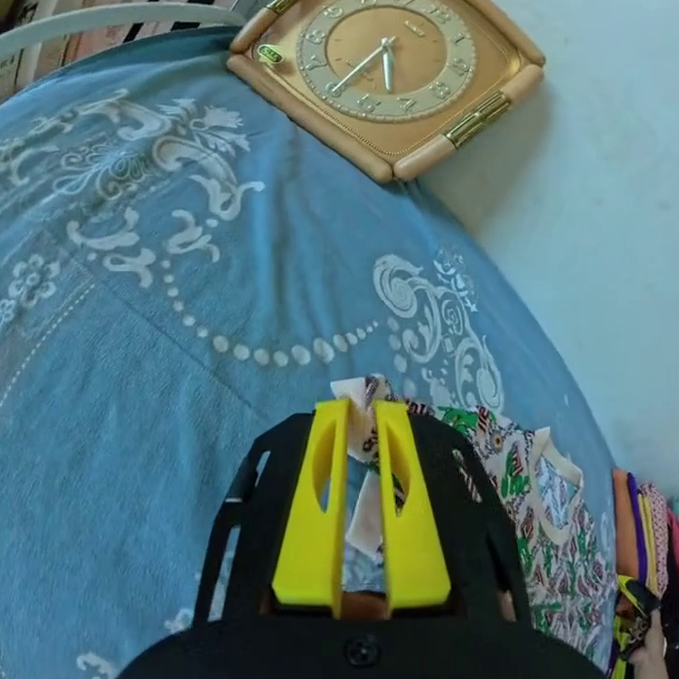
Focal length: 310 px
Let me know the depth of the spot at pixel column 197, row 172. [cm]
34.3
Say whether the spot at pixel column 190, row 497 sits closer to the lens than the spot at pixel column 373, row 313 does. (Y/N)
Y
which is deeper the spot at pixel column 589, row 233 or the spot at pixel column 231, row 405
spot at pixel column 589, row 233
